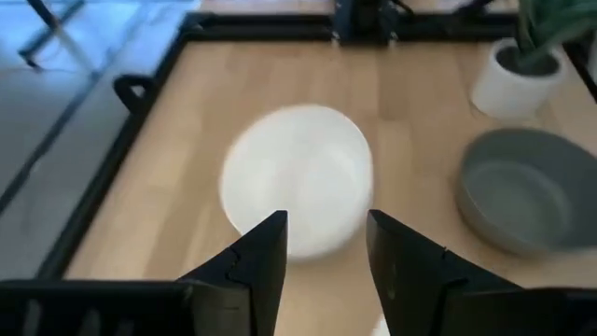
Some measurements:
Q: For the grey bowl @ (527, 181), the stationary target, which direction must the white bowl @ (289, 153) be moved horizontally in the image?
A: right B: left
A: A
Q: do the fingertips overshoot the grey bowl @ (527, 181) when the gripper goes 12 centimetres forward?
A: Yes B: No
A: B
Q: Against the spiky green plant @ (554, 20), is the white bowl @ (289, 153) down or up in the picture?
A: down B: up
A: A
Q: Taking the spiky green plant @ (554, 20) as the fixed target, in which direction, right or left, must the white bowl @ (289, 153) travel within the frame?
A: right B: left
A: A
Q: To place the grey bowl @ (527, 181) at the spiky green plant @ (554, 20), would a person move it down or up in the picture?
A: down B: up
A: B
